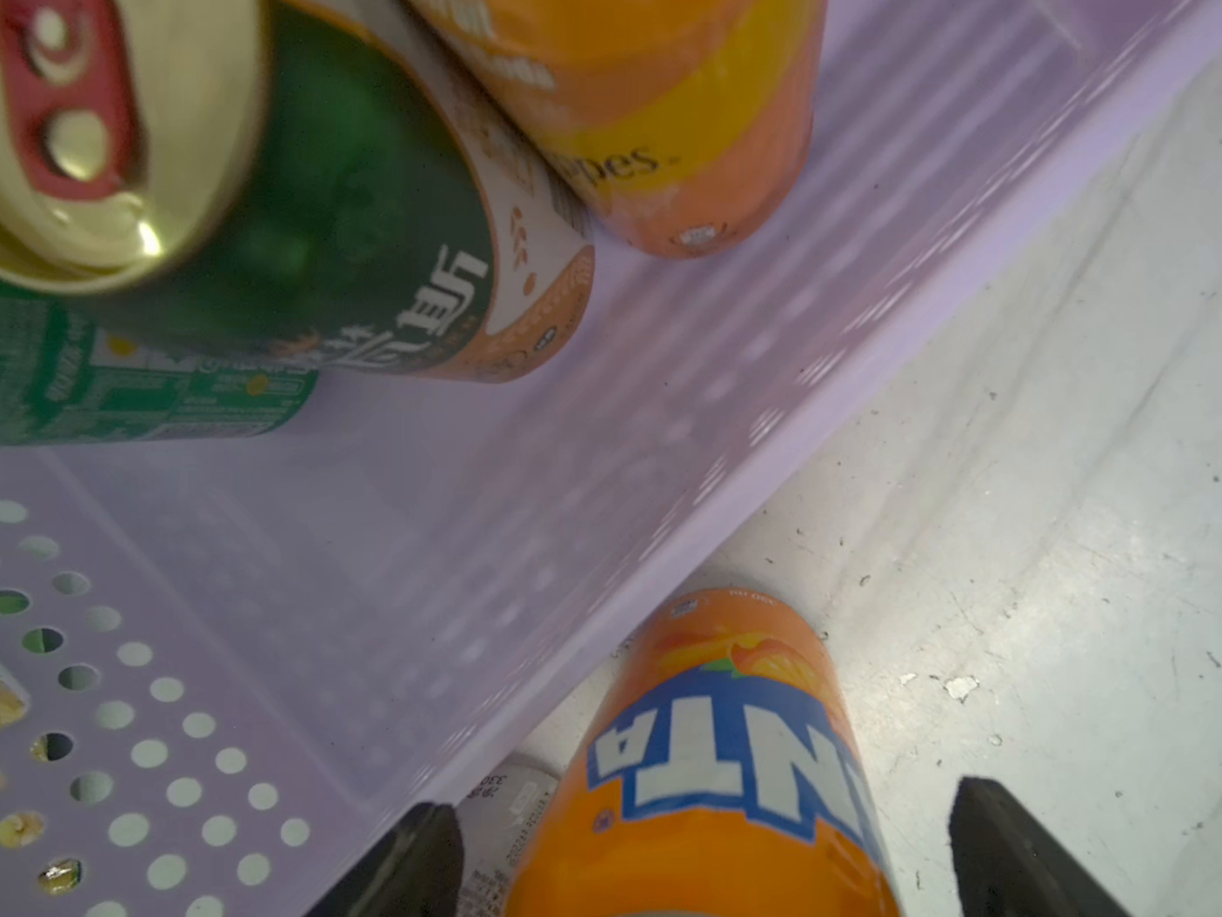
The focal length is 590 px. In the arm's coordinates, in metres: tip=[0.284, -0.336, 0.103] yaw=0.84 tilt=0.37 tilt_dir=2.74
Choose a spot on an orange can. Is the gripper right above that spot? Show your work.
Orange can: at (703, 877)
Where the gripper would land: (672, 821)
Error right in the picture ≈ 0.007 m
Error up in the picture ≈ 0.007 m (measured parallel to the ground, though from here the point appears below the landing spot)
Picture right, in the arm's axes = (cos(yaw), sin(yaw)) = (cos(0.84), sin(0.84)) = (0.667, 0.745)
Picture up, in the arm's axes = (-sin(yaw), cos(yaw)) = (-0.745, 0.667)
Move = error right × picture right + error up × picture up = 0.007 × (0.667, 0.745) + 0.007 × (-0.745, 0.667) = (-0.001, 0.010) m
Target = tip + move = (0.284, -0.336) + (-0.001, 0.010) = (0.283, -0.326) m
Length of the move = √((-0.001)² + 0.010²) = 0.010 m
Lined up (within 0.02 m)? 0.010 < 0.02, so yes
